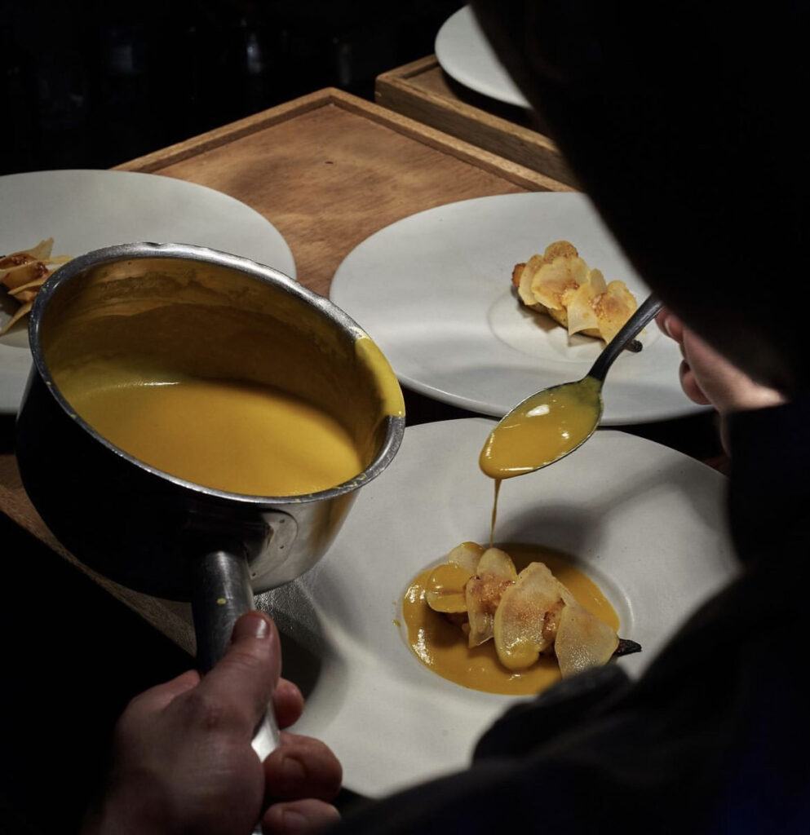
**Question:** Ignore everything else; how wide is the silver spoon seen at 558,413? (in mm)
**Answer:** around 37 mm

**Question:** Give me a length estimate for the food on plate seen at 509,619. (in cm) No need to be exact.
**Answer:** around 12 cm

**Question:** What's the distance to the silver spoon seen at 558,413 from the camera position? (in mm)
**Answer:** around 963 mm

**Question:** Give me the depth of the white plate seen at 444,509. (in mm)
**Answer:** around 936 mm

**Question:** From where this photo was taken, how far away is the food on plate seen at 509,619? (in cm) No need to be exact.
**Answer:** around 85 cm

